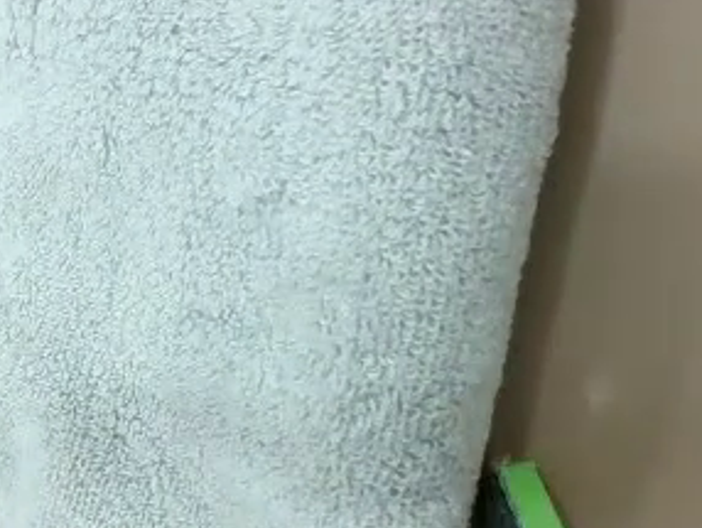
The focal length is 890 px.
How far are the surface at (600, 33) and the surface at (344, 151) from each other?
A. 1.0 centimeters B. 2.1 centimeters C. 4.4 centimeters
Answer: C
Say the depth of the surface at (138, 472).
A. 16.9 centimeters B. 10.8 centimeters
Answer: A
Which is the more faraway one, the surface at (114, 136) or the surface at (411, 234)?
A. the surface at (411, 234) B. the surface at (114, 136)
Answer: B
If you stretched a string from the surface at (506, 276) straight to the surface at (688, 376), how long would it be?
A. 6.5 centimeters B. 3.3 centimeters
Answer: B
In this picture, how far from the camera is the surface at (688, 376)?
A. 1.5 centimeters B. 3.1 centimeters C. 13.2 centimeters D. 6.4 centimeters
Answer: C
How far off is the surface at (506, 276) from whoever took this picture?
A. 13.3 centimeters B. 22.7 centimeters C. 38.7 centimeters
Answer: A
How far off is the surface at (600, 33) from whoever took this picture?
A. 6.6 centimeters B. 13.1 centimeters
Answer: B
